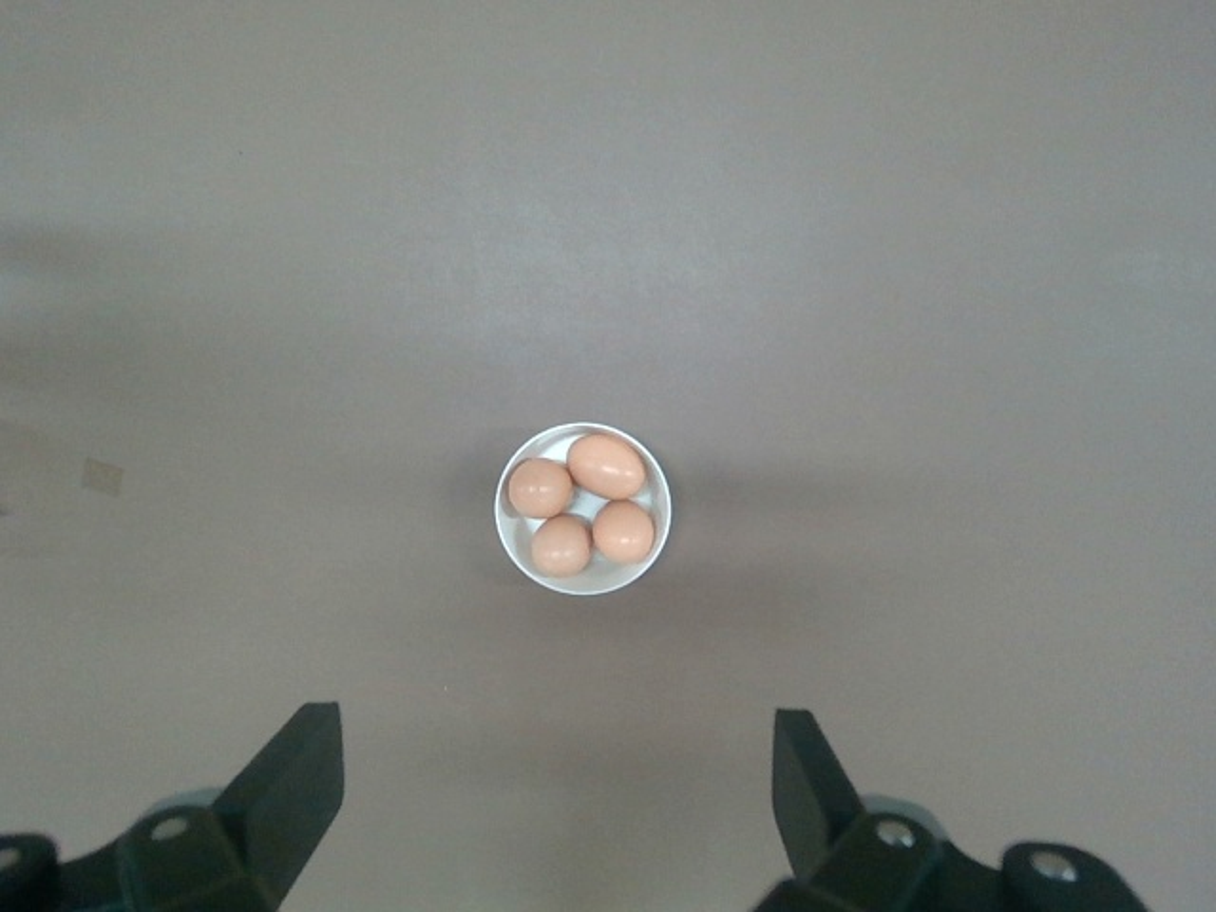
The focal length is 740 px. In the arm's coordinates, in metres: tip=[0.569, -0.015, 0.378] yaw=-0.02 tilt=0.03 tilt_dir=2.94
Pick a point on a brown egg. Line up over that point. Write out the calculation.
Brown egg: at (601, 460)
Going straight down, the gripper lands at: (604, 491)
Gap right in the picture ≈ -0.002 m
Gap up in the picture ≈ 0.021 m
Picture right, in the arm's axes = (cos(yaw), sin(yaw)) = (cos(-0.02), sin(-0.02)) = (1.000, -0.020)
Picture up, in the arm's axes = (-sin(yaw), cos(yaw)) = (0.020, 1.000)
Move = gap right × picture right + gap up × picture up = -0.002 × (1.000, -0.020) + 0.021 × (0.020, 1.000) = (-0.002, 0.021) m
Goal = tip + move = (0.569, -0.015) + (-0.002, 0.021) = (0.567, 0.006) m
Length of the move = √((-0.002)² + 0.021²) = 0.021 m
Lined up already (within 0.02 m)? 0.021 ≥ 0.02, so no
